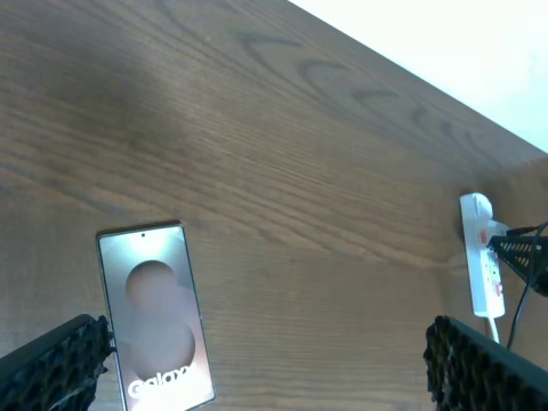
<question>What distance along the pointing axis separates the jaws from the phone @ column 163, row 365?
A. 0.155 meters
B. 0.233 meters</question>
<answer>A</answer>
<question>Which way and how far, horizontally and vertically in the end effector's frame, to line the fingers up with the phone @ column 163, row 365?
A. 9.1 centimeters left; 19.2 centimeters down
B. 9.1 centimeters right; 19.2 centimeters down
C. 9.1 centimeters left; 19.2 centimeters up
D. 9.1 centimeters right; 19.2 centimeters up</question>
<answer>A</answer>
